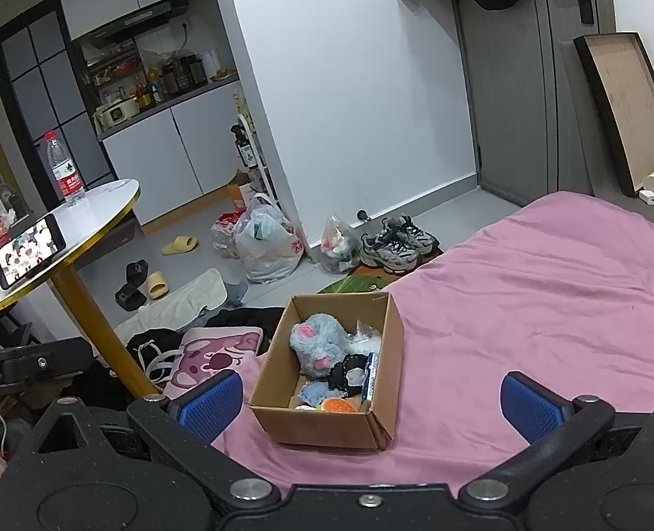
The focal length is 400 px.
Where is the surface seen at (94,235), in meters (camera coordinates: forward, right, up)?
(0.681, -0.448, 0.060)

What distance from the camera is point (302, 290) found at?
5.128ft

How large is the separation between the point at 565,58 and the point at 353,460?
0.92 meters

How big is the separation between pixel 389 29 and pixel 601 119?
3.112 ft

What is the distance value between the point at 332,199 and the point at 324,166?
149 mm

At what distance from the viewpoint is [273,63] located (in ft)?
4.25

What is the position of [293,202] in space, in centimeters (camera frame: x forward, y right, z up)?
(158.3, -13.5, 24.7)

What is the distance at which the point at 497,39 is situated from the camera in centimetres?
130.9

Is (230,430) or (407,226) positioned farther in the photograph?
(407,226)

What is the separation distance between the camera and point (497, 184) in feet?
5.75

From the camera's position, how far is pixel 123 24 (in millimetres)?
1970

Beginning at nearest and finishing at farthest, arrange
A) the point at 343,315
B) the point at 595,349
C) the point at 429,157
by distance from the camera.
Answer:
1. the point at 595,349
2. the point at 343,315
3. the point at 429,157

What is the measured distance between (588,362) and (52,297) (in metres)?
1.86

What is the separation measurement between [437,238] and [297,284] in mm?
605

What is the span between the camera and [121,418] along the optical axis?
82 millimetres

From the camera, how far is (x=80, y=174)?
8.420 ft

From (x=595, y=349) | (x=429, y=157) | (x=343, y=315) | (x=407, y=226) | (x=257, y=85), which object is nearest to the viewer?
(x=595, y=349)

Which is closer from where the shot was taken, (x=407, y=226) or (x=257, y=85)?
(x=257, y=85)

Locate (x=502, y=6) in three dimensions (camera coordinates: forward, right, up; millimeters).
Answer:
(1132, 600, 948)

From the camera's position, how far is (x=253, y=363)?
2.087 ft

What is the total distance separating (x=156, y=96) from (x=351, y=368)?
2559 millimetres

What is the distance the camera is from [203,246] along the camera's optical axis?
2.11m

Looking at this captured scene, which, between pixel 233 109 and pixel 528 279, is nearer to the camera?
pixel 528 279
